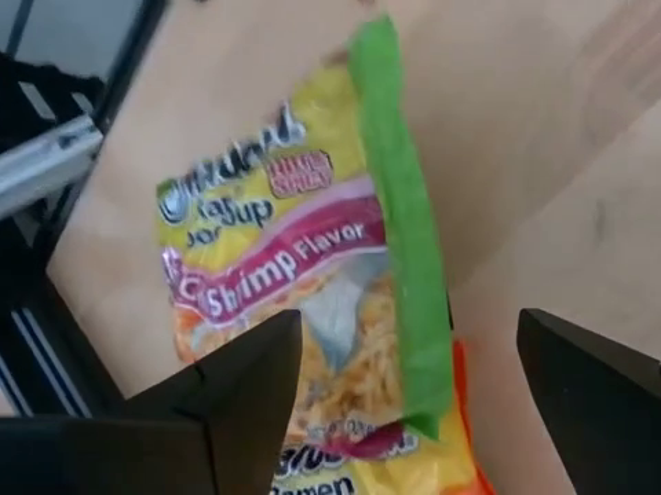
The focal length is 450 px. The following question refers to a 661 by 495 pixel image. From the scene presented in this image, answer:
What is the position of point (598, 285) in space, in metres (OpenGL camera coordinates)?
(0.083, -0.012, -0.131)

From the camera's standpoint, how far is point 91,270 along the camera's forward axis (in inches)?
10.83

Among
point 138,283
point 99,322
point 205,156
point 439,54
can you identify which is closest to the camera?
point 439,54

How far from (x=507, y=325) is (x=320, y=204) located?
3.03 inches

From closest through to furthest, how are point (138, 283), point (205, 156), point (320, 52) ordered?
point (320, 52) → point (205, 156) → point (138, 283)

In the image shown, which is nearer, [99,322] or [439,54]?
[439,54]

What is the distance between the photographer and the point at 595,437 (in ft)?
0.237

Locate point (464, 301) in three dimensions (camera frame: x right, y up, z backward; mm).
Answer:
(48, -19, -154)

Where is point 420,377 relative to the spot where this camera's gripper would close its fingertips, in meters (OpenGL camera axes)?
(0.005, -0.016, -0.011)

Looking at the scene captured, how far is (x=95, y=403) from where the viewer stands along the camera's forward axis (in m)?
0.268

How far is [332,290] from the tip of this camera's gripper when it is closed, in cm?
2.8

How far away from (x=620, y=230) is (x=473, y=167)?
0.161 ft

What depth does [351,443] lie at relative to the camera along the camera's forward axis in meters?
0.127

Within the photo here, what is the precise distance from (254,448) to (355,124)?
0.082 metres

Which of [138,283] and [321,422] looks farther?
[138,283]

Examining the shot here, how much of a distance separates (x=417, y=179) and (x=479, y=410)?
0.092m

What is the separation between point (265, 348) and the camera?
81mm

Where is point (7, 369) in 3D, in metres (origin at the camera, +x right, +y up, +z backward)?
(-0.207, -0.078, -0.300)

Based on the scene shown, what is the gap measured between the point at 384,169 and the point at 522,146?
0.176 ft

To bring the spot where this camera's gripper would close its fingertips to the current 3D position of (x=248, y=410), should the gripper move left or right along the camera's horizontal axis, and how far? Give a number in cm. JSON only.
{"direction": "left", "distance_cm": 3.3}

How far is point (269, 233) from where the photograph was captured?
0.135 meters

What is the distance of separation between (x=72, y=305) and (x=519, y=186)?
276 mm

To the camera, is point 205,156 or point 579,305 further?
point 205,156

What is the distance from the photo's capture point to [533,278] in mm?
141

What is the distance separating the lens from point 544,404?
0.090 meters

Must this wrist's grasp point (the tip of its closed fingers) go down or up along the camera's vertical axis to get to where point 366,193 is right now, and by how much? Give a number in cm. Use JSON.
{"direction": "up", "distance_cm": 3.4}

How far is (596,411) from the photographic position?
72 mm
